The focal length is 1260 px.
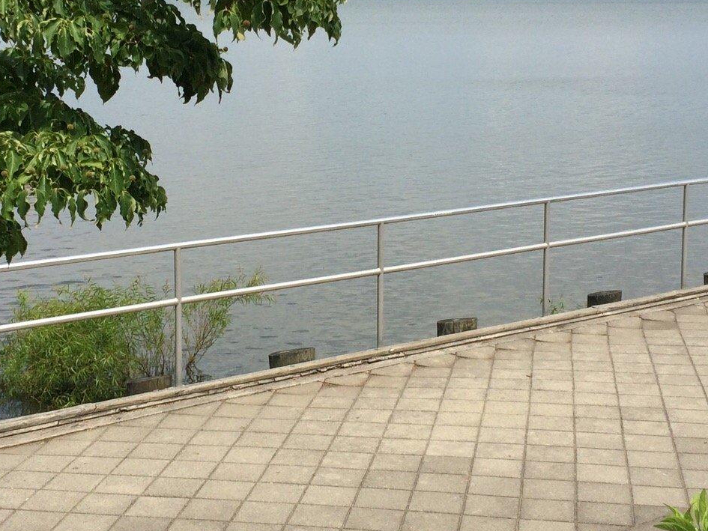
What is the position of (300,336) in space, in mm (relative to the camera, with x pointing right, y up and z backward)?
(-729, -943, -16950)

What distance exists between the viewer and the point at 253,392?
9.14m

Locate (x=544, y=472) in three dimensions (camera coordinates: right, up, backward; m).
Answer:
(1.14, -1.23, -7.71)

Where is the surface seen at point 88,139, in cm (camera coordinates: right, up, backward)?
(-73, 35, -342)

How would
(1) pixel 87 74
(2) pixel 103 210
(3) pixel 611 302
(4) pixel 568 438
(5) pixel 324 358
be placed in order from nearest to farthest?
1. (2) pixel 103 210
2. (1) pixel 87 74
3. (4) pixel 568 438
4. (5) pixel 324 358
5. (3) pixel 611 302

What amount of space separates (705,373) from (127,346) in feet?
19.0

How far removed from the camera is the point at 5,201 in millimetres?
3157

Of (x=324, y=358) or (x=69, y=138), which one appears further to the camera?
(x=324, y=358)

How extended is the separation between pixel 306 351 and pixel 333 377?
0.41 m

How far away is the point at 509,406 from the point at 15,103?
5.91m

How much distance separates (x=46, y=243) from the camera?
21.8 meters

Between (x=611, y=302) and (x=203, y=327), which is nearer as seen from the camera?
(x=611, y=302)

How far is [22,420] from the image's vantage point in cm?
826

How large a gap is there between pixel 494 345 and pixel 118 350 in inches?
163

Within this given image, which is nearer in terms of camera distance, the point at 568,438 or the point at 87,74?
the point at 87,74

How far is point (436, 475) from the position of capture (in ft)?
25.0

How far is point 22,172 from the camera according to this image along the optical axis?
326 cm

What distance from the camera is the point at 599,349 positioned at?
10.3 meters

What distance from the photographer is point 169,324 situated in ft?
47.7

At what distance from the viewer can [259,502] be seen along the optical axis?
714cm

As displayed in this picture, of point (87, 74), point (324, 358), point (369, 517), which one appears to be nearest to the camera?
point (87, 74)

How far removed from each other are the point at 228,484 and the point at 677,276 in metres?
14.7

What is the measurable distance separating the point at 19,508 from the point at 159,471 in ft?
2.96
